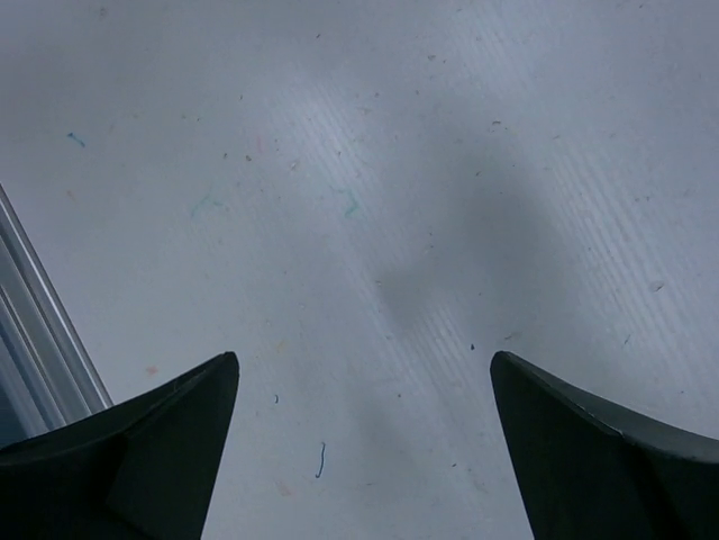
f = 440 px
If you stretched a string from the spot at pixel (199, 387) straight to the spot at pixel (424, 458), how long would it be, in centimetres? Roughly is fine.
16 cm

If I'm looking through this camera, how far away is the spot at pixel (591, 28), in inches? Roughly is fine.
7 in

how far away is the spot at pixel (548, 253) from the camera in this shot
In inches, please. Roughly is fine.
8 in

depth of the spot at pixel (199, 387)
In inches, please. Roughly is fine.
4 in

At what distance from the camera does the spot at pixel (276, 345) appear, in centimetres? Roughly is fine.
26 cm

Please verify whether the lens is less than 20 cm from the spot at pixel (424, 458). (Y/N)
N

